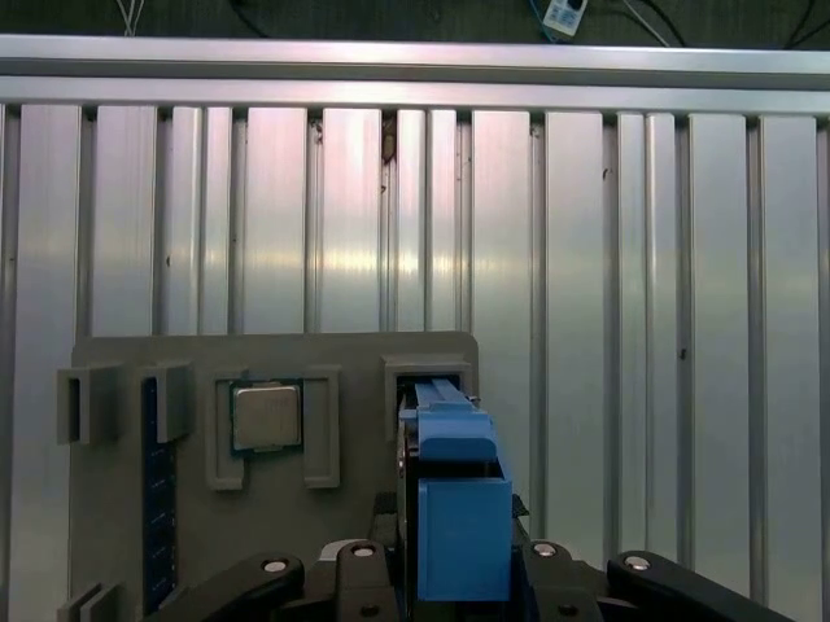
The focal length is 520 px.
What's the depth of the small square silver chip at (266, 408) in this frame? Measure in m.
0.253 m
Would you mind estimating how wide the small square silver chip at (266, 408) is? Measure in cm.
3.1 cm
